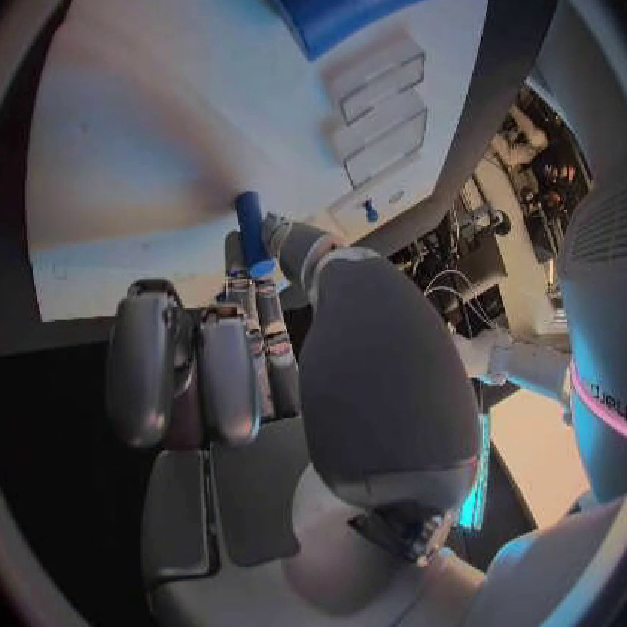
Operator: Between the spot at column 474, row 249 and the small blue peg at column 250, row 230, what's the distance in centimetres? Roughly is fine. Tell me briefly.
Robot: ~173 centimeters
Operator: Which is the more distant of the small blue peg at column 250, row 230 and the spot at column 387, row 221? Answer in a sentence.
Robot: It's the spot at column 387, row 221.
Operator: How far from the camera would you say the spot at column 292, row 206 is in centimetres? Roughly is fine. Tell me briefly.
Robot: Somewhere near 17 centimeters.
